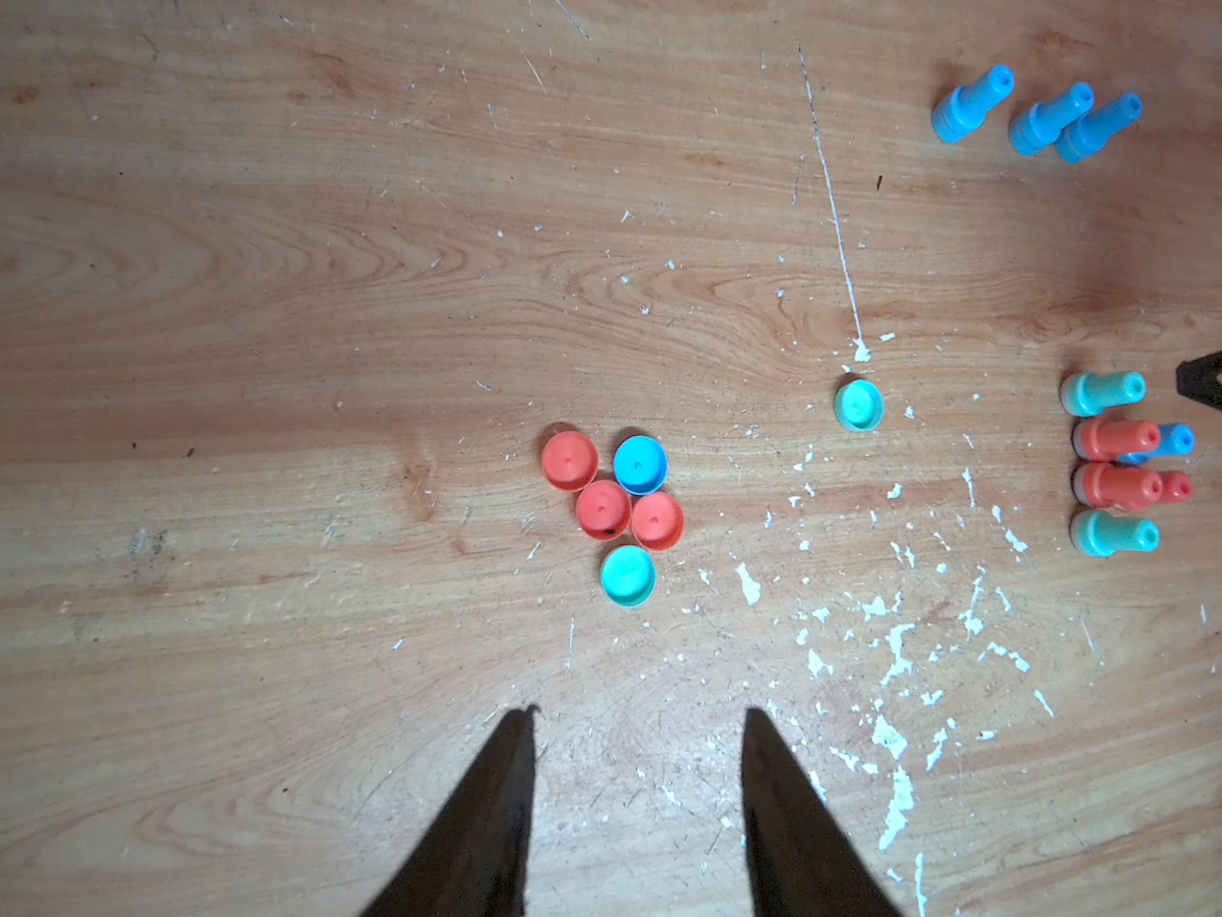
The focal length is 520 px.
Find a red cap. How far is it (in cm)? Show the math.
Location: (570, 456)
Opposite edges: (553, 435), (586, 485)
Span in the image = √((586 − 553)² + (485 − 435)²) = 60 px
Real span ≈ 2.7 cm
Depth = focal length × real span / span in the image = 520 × 2.7 / 60 = 23.4 cm
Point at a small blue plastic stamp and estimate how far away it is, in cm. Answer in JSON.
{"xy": [962, 109], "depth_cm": 30.5}
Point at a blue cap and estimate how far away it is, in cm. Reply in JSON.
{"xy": [641, 466], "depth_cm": 25.1}
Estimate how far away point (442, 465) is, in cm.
23.2
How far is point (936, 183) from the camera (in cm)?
31.9
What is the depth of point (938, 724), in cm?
28.2
